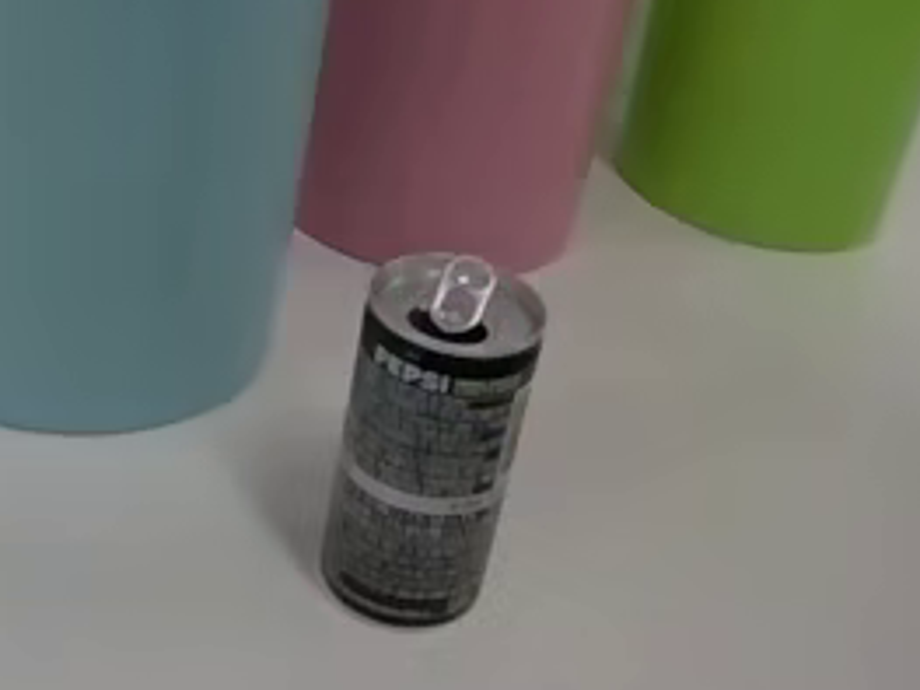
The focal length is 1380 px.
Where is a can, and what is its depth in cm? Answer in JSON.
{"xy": [439, 383], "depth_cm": 38.0}
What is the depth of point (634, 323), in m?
0.620
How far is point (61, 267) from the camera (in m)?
0.444
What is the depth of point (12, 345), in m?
0.457
